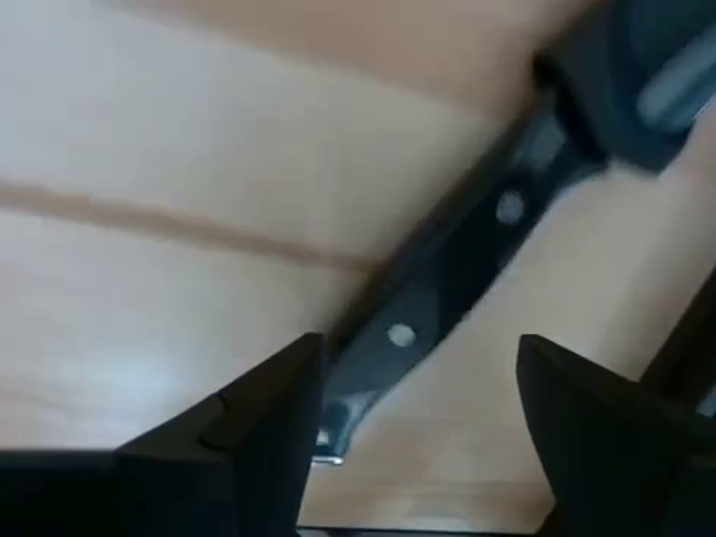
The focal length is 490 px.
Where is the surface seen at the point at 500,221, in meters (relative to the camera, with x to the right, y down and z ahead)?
(0.031, -0.010, 0.102)

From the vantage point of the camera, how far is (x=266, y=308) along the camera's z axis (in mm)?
117

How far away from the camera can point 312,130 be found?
0.098m

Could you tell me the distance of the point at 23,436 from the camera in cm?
12.6

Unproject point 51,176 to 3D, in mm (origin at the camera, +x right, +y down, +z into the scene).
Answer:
(-59, -18, 95)

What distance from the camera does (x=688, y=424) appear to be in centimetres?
6.3

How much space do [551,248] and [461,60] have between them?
52 mm

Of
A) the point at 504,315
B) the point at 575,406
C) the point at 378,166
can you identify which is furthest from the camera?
the point at 504,315

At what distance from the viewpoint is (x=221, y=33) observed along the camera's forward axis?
0.285 ft

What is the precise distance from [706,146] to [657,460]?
8.7 centimetres

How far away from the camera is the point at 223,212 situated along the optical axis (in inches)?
4.08

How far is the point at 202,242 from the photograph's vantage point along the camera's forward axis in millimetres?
106

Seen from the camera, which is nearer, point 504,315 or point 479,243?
point 479,243

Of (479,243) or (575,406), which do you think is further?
(479,243)

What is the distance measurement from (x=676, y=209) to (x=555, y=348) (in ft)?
0.184

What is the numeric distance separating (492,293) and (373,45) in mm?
66

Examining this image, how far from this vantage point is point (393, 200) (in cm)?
10.7

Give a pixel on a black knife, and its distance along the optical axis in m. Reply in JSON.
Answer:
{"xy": [458, 291], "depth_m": 0.110}
